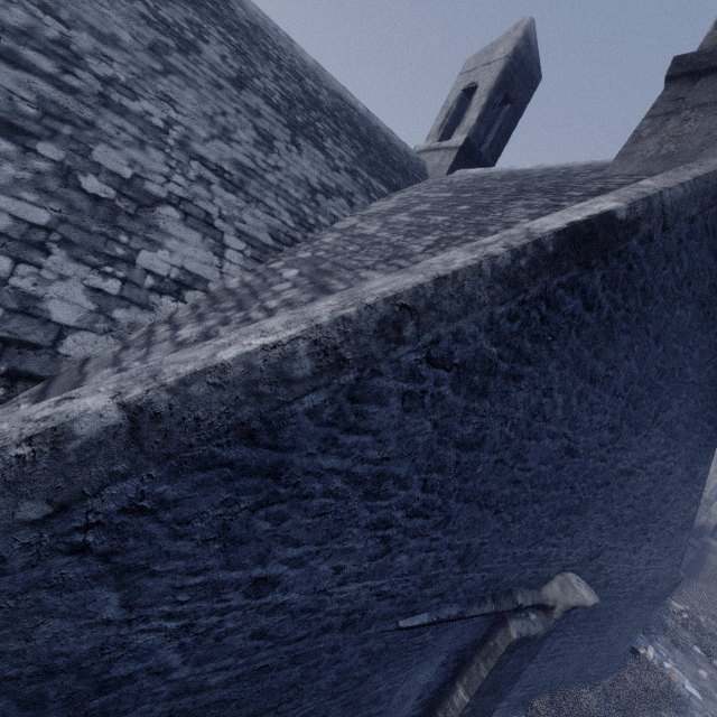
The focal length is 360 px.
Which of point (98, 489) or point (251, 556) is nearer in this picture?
point (98, 489)

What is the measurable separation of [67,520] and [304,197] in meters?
4.70

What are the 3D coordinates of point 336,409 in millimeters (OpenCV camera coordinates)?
(-122, 284, 1997)

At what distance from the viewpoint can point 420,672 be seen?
4.44 meters

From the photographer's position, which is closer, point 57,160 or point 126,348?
point 126,348

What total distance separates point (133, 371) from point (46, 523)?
691 mm

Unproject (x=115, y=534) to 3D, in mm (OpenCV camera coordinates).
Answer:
(-1106, 805, 1635)

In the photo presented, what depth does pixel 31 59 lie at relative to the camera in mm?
3248

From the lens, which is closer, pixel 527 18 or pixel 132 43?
pixel 132 43

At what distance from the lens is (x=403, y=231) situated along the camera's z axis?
4.09 metres

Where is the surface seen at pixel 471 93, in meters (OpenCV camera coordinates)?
(2.80, -6.58, 8.91)

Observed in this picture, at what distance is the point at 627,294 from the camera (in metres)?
3.15

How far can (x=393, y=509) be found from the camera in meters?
2.67

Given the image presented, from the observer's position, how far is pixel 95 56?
3709mm

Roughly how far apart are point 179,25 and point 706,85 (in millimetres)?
6516

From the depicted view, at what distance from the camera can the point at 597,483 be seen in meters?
4.74

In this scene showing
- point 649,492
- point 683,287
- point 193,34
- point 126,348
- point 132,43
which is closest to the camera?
point 126,348

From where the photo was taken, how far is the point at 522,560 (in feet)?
15.1

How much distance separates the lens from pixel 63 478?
144cm

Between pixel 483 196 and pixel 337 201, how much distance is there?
2183 millimetres

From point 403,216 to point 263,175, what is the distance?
193cm

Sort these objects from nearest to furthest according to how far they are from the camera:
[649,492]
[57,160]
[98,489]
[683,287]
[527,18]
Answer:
[98,489] → [57,160] → [683,287] → [649,492] → [527,18]

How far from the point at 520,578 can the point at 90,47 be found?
316 inches
